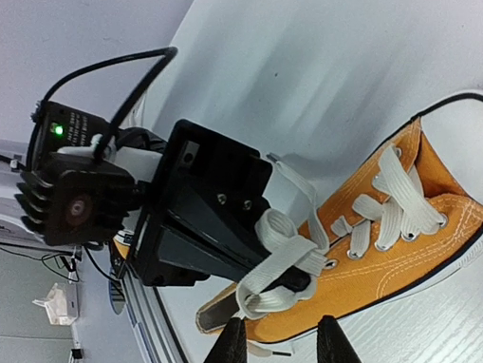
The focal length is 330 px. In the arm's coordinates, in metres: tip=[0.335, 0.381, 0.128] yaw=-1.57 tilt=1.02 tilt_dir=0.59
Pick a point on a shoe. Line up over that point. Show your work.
Shoe: at (467, 190)
Where the gripper would land: (422, 291)
Error right in the image ≈ 0.042 m
Error up in the image ≈ 0.052 m
Image right, in the arm's axes = (cos(yaw), sin(yaw)) = (cos(-1.57), sin(-1.57)) = (0.001, -1.000)
Image up, in the arm's axes = (-sin(yaw), cos(yaw)) = (1.000, 0.001)
Move = error right * image right + error up * image up = 0.042 * (0.001, -1.000) + 0.052 * (1.000, 0.001) = (0.052, -0.042) m
Target = tip + move = (0.335, 0.381) + (0.052, -0.042) = (0.387, 0.339) m
Distance to move = sqrt(0.052^2 + (-0.042)^2) = 0.067 m
Lined up before moving (within 0.02 m)? 0.067 >= 0.02, so no
